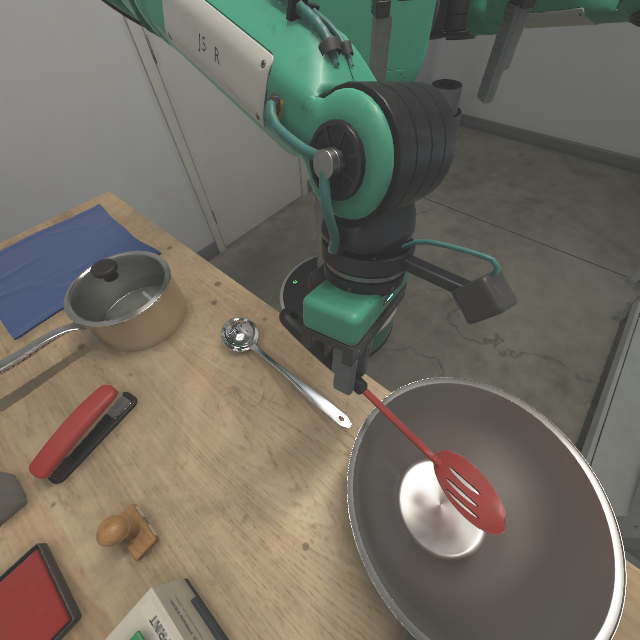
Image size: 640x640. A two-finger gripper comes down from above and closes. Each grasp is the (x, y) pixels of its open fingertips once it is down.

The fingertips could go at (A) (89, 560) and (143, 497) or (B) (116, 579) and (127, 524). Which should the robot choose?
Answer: A

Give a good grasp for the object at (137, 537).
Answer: [[96, 556], [143, 506]]

